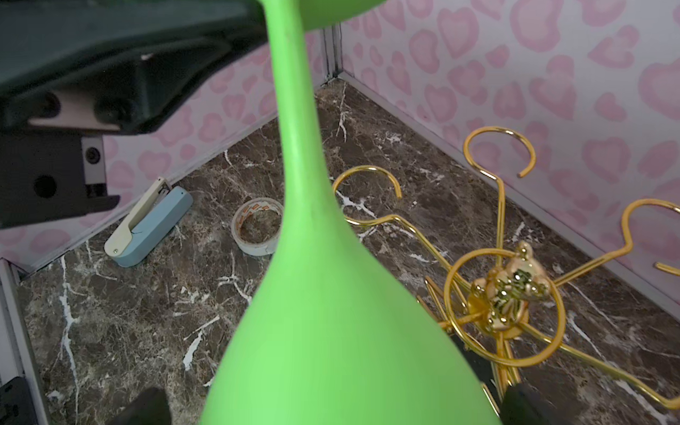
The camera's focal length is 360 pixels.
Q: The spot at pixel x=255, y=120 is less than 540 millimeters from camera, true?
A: no
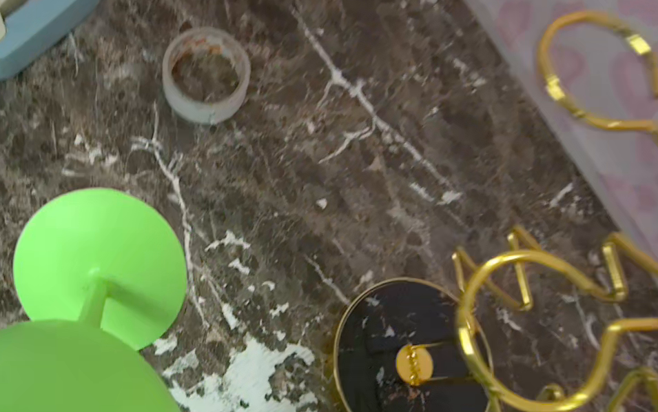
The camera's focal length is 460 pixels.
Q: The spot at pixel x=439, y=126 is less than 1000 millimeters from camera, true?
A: yes
